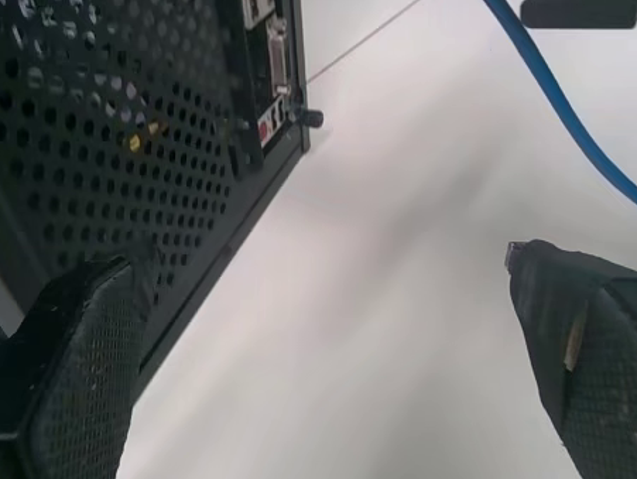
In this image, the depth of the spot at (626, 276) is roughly eight centimetres.
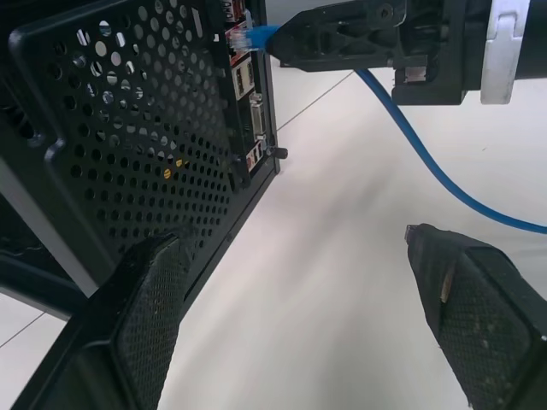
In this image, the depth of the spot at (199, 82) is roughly eighteen centimetres.
